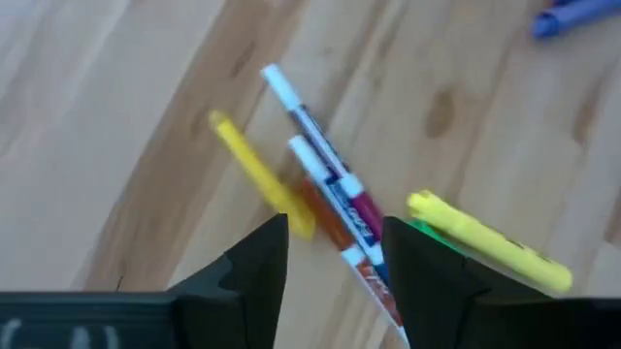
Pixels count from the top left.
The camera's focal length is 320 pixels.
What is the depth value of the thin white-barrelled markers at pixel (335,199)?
18.4 cm
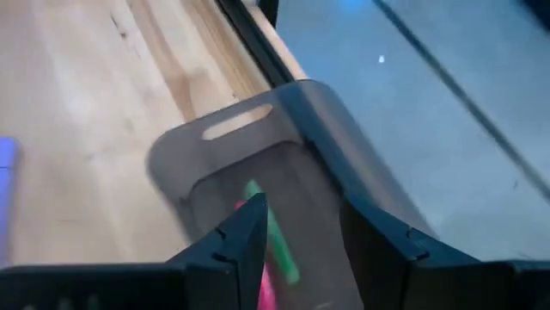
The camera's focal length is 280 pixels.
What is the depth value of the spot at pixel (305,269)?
22.5 cm
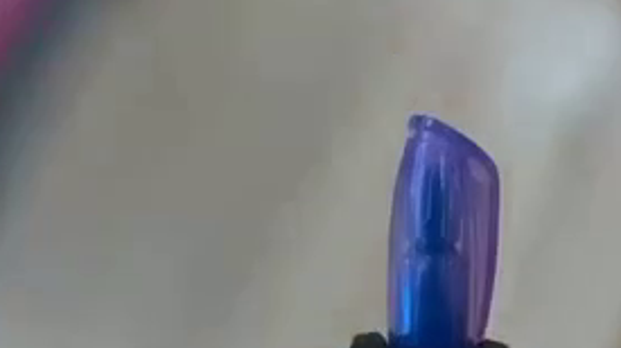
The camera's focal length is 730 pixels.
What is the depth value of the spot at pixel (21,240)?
22.1 cm
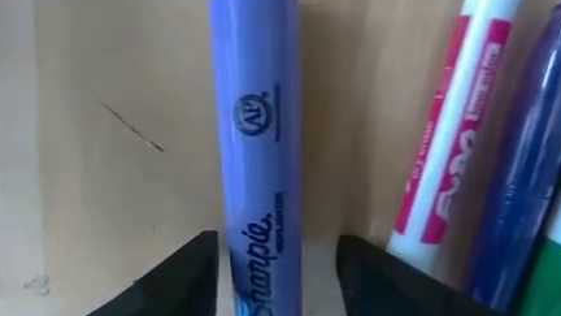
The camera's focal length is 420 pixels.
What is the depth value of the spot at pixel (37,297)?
10.8 cm
